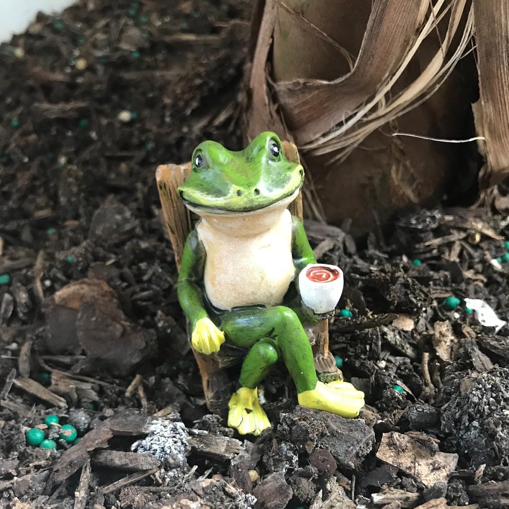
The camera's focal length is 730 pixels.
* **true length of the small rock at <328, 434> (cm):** 2.0
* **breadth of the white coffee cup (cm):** 0.9
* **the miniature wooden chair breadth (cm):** 3.8
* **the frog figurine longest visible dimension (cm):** 6.2
